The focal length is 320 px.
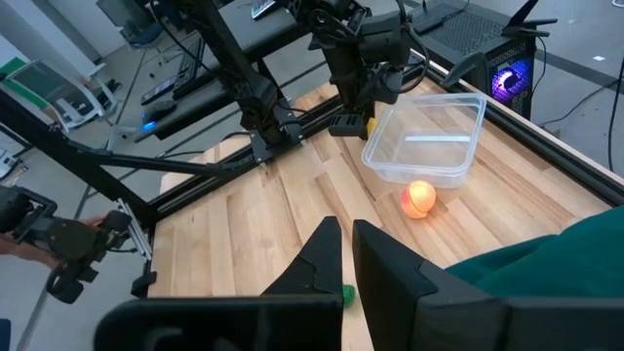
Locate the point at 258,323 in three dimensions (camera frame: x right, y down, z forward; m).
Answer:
(-0.006, 0.017, 0.036)

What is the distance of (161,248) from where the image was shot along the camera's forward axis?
2.298 feet

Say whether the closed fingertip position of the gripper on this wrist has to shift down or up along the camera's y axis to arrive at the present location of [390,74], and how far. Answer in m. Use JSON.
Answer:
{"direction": "up", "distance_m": 0.186}

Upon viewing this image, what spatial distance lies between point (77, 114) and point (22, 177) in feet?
5.941

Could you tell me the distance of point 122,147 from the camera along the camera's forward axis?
9.754ft

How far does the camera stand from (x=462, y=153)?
0.532 metres

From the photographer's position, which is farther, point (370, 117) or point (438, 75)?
point (438, 75)

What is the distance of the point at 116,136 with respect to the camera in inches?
122.05

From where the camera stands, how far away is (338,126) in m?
0.536

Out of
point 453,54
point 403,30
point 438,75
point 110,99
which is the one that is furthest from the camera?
point 110,99

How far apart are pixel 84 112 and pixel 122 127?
0.553 metres

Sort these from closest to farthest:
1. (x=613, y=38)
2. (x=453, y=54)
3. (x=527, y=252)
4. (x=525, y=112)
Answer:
(x=527, y=252)
(x=453, y=54)
(x=525, y=112)
(x=613, y=38)

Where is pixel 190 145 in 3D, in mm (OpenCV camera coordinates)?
(-946, -252, 2513)

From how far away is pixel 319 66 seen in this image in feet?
8.916

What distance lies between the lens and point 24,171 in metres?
4.347

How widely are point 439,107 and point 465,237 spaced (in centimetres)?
24.4

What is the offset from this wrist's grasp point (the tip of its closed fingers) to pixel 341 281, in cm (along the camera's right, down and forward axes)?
(-0.4, 0.3, -4.5)

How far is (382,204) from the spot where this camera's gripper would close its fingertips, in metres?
0.440

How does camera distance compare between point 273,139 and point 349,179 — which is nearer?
point 349,179

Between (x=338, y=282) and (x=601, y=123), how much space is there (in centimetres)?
185.7

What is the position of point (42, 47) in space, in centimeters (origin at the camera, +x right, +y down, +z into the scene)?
(-334.7, -163.3, 392.1)

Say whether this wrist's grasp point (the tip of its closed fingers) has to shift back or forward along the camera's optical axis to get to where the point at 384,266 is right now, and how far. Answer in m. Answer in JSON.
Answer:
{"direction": "back", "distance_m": 0.038}

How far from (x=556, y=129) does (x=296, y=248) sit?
1.517 meters

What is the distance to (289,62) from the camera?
3015 millimetres

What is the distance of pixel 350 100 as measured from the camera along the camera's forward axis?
1.785 ft

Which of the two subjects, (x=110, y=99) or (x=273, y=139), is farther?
(x=110, y=99)

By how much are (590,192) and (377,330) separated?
0.484 metres
